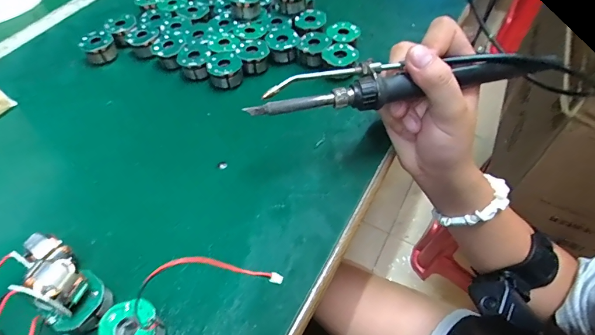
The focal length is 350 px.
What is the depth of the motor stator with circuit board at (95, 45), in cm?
36.0
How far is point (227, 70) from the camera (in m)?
0.323
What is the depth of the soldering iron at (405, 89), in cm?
22.9
